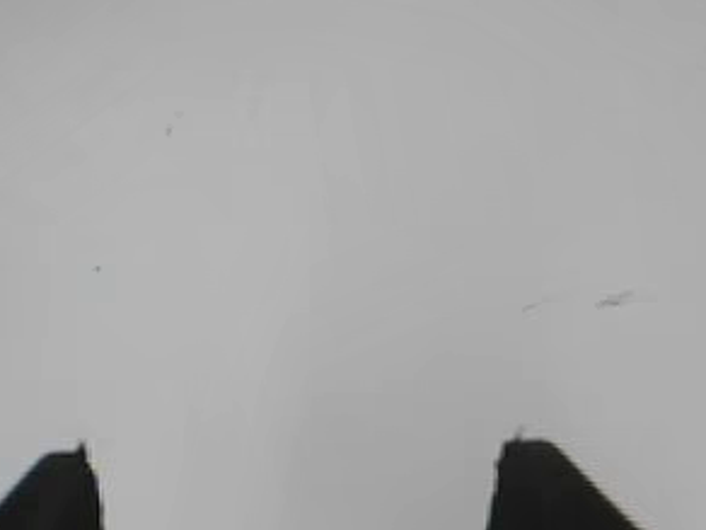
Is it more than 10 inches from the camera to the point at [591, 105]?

Yep

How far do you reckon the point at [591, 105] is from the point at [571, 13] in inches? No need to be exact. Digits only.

2

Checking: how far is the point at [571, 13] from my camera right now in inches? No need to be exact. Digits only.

19

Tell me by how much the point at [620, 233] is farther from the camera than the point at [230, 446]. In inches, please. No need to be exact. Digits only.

2

